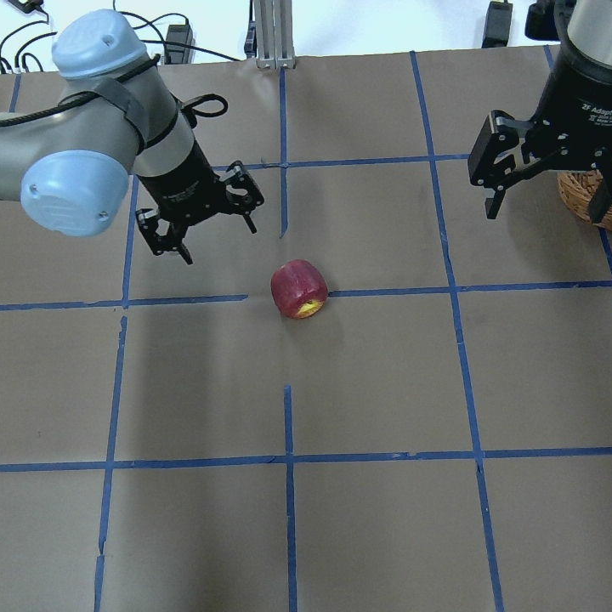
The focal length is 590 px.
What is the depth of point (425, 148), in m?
0.982
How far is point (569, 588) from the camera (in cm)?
71.0
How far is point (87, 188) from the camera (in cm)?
46.1
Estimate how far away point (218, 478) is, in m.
0.778
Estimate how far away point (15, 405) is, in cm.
83.5
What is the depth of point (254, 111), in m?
1.036
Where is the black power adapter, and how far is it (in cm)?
(498, 23), 115.5 cm
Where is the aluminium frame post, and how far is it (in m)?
(274, 19), 0.971 m
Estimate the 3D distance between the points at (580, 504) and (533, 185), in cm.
48.3
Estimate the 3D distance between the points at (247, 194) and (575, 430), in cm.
52.6
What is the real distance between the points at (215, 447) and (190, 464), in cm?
3.9
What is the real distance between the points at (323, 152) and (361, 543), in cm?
60.5
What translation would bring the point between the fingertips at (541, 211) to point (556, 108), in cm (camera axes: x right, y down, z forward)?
-4.2, -5.6, -11.7
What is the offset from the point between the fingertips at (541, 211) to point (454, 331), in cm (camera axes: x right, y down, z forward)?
1.1, 12.4, 29.7
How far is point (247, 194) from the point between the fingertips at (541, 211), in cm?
32.7
